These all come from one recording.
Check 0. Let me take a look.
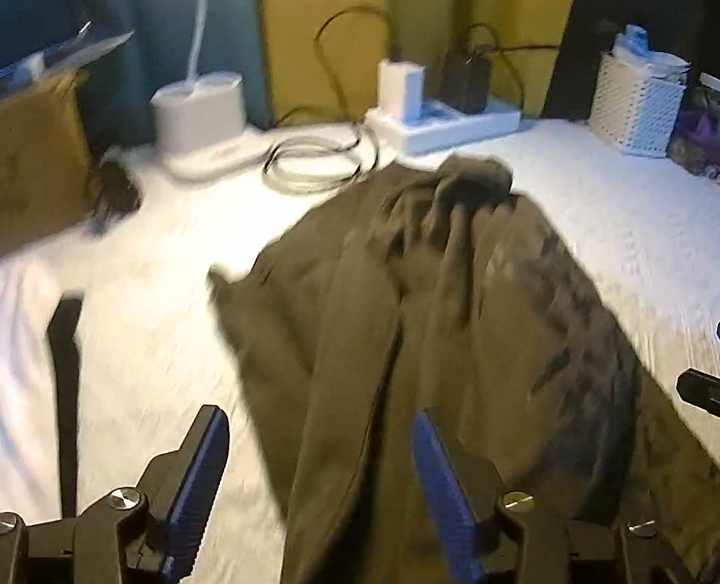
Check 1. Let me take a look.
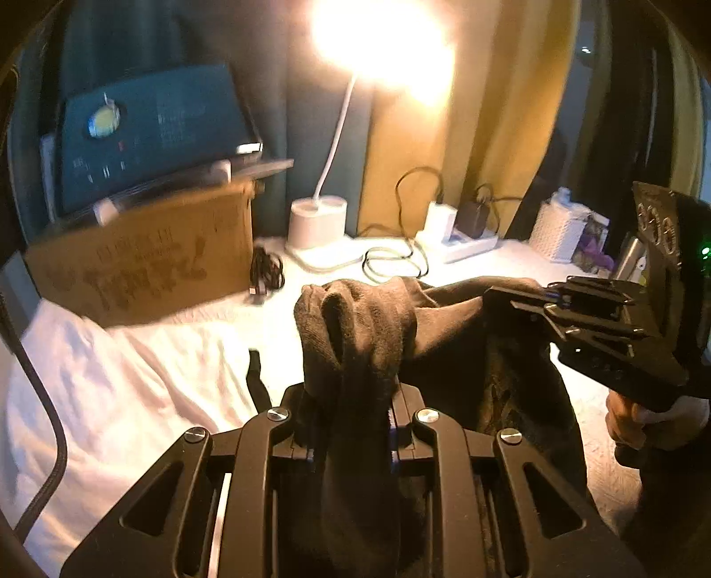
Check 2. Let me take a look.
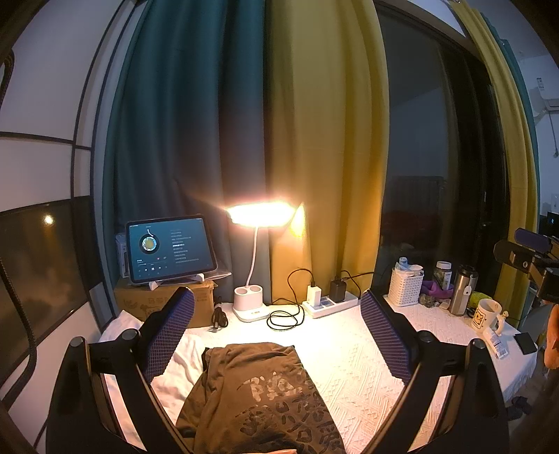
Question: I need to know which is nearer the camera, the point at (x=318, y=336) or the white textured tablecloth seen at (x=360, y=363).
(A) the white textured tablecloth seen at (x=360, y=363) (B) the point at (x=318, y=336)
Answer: (A) the white textured tablecloth seen at (x=360, y=363)

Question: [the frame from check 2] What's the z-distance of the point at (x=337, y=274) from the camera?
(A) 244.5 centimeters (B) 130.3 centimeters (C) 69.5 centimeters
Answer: (C) 69.5 centimeters

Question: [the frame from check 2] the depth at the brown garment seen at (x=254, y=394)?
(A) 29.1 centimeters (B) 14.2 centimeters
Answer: (A) 29.1 centimeters

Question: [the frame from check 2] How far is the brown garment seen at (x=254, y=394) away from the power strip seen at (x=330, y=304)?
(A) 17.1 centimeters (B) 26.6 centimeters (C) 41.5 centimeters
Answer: (C) 41.5 centimeters

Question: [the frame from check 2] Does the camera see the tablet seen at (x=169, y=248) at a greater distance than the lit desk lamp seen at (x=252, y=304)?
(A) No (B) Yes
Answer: (A) No

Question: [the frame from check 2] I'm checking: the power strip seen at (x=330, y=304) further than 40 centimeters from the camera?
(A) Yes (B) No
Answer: (A) Yes

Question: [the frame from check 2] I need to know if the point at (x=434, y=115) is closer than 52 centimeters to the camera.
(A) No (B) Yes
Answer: (A) No

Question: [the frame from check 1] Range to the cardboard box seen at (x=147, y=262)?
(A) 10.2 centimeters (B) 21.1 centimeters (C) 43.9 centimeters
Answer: (B) 21.1 centimeters

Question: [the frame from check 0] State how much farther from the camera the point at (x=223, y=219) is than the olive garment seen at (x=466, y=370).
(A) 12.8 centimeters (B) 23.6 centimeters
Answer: (A) 12.8 centimeters

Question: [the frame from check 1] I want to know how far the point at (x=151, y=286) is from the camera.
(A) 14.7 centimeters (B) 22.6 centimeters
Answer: (B) 22.6 centimeters

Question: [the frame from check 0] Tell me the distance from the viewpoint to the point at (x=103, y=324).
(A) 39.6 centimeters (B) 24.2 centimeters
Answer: (B) 24.2 centimeters

